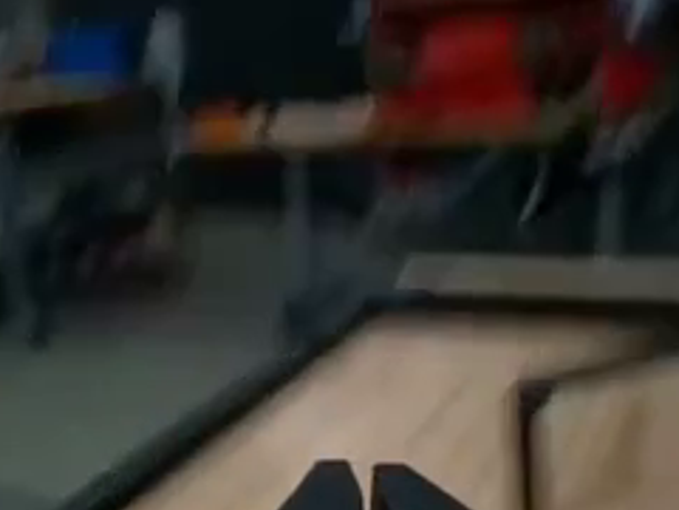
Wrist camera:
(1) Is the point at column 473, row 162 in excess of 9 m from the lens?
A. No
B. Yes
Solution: A.
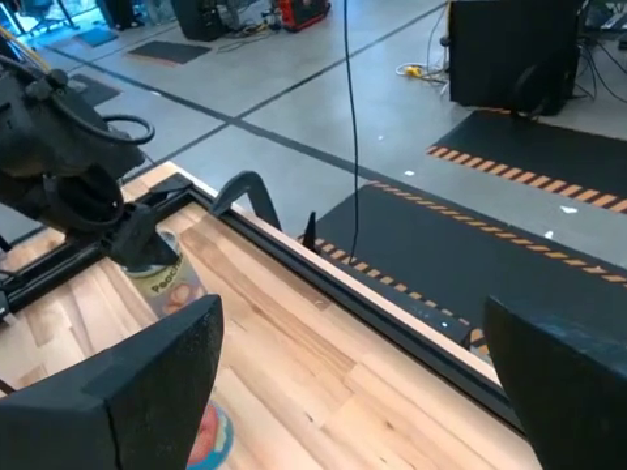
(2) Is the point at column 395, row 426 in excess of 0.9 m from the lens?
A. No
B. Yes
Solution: A.
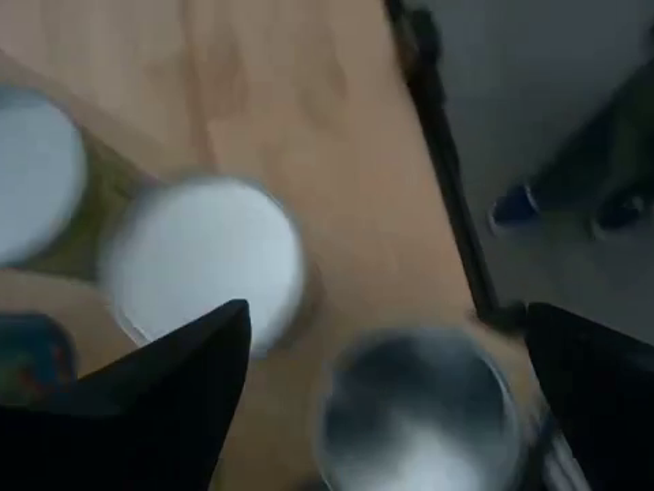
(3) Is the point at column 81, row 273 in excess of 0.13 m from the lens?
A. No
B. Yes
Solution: B.
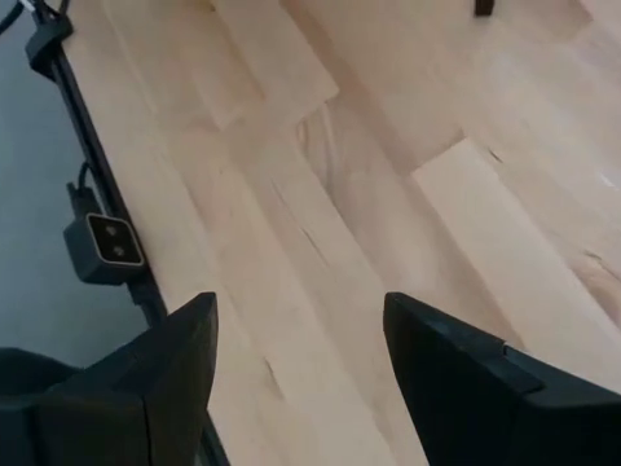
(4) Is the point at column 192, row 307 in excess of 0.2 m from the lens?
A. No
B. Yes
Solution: A.
